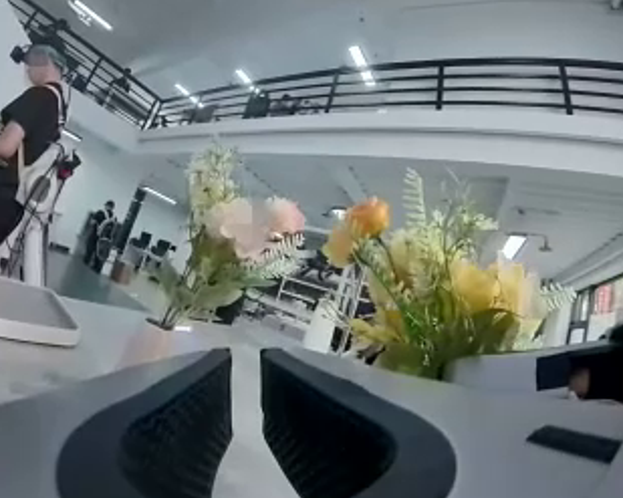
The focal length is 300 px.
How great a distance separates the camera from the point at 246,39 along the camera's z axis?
4.681 metres

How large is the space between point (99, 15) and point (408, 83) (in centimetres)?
613.9

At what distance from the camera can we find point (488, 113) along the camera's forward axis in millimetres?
2388

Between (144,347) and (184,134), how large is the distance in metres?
4.326

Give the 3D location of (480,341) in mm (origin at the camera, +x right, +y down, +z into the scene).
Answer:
(108, 60, 189)

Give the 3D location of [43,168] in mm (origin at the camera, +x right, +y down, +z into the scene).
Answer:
(-991, -279, 830)

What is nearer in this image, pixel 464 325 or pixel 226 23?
pixel 464 325

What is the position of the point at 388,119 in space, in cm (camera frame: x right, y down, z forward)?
(73.0, -114.6, 263.8)

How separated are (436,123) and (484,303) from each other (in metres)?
2.722

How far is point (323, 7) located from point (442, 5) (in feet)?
6.577

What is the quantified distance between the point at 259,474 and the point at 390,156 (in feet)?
8.912

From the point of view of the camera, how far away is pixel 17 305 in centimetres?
36.8

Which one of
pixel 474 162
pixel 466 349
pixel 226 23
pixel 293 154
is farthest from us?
pixel 226 23

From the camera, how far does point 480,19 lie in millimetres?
2959

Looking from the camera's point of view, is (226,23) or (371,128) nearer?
(371,128)

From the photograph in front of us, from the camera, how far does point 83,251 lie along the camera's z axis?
411.0 cm

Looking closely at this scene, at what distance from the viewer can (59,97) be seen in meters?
0.869

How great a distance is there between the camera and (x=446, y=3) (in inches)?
120.06

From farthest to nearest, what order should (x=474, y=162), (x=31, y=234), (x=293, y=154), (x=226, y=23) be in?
(x=226, y=23) → (x=293, y=154) → (x=474, y=162) → (x=31, y=234)

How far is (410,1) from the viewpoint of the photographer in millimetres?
3229

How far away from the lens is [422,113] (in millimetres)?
2556

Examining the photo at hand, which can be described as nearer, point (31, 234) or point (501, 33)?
point (31, 234)

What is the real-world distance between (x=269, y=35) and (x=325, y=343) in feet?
18.180
